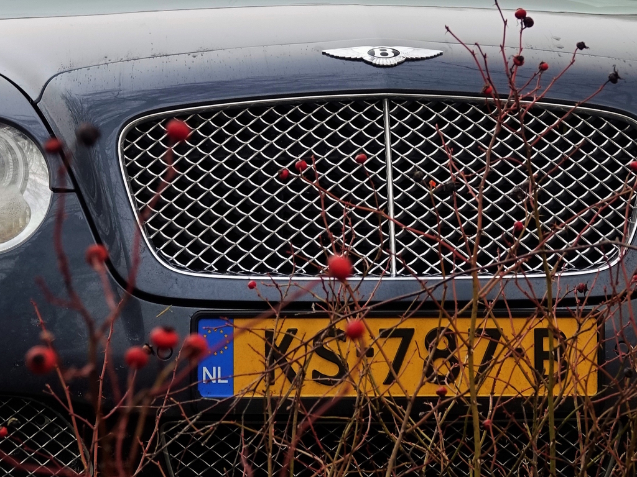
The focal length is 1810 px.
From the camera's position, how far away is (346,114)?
2883mm

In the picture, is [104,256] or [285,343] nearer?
[104,256]

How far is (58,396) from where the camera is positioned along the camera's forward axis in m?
2.80

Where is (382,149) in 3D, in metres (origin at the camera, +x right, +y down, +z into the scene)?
(0.10, -0.14, 2.86)

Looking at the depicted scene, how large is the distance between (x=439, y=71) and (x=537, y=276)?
370 millimetres

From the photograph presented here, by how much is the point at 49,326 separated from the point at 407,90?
67cm

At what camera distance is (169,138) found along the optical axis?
9.32 feet

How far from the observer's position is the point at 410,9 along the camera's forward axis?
325cm

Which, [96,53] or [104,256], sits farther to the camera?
[96,53]

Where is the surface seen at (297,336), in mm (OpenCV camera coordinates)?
(-31, 146, 2699)

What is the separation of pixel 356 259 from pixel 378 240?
0.06 meters

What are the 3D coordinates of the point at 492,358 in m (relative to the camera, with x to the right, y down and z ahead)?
(0.25, 0.17, 2.57)

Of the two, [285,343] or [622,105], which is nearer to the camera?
[285,343]

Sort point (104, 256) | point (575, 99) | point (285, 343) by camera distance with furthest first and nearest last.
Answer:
point (575, 99) > point (285, 343) > point (104, 256)

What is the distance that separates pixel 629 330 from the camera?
2.78 metres

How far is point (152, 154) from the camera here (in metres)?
2.87

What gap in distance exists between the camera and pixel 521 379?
2714mm

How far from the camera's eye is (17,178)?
2.90m

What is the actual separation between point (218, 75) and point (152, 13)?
1.42ft

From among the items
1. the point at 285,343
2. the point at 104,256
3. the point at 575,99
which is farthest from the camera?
the point at 575,99

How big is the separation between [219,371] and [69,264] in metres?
0.32

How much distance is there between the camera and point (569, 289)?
279cm

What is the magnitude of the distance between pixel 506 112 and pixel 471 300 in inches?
10.2
